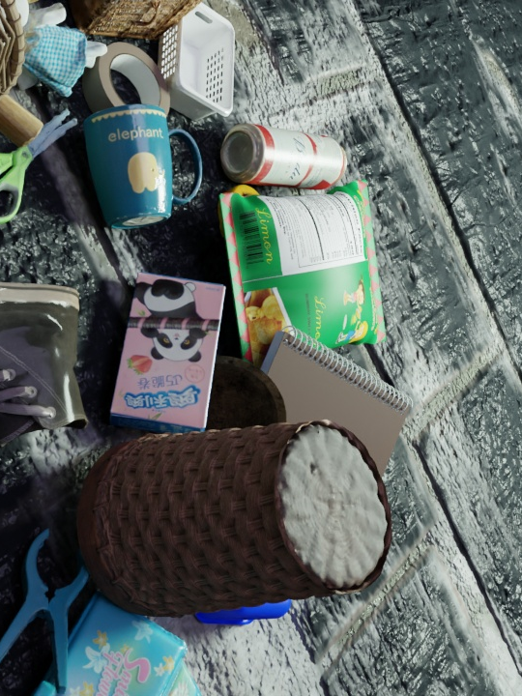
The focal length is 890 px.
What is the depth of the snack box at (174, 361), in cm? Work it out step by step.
Edge pixels: (179, 277), (156, 431)
Actual span ≈ 14.7 cm
Apparent span = sqrt((179 - 156)^2 + (431 - 277)^2) = 156 px
Depth = focal length * actual span / apparent span = 890 * 14.7 / 156 = 83.9 cm
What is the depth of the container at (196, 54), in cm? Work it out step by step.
Edge pixels: (200, 2), (196, 120)
Actual span ≈ 13.1 cm
Apparent span = sqrt((200 - 196)^2 + (120 - 2)^2) = 118 px
Depth = focal length * actual span / apparent span = 890 * 13.1 / 118 = 98.8 cm
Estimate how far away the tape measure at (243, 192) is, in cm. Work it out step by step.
Edge pixels: (254, 187), (219, 232)
Actual span ≈ 6.4 cm
Apparent span = sqrt((254 - 219)^2 + (232 - 187)^2) = 57 px
Depth = focal length * actual span / apparent span = 890 * 6.4 / 57 = 99.9 cm
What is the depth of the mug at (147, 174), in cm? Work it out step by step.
Edge pixels: (142, 104), (142, 227)
Actual span ≈ 12.0 cm
Apparent span = 227 - 104 = 123 px
Depth = focal length * actual span / apparent span = 890 * 12.0 / 123 = 86.8 cm
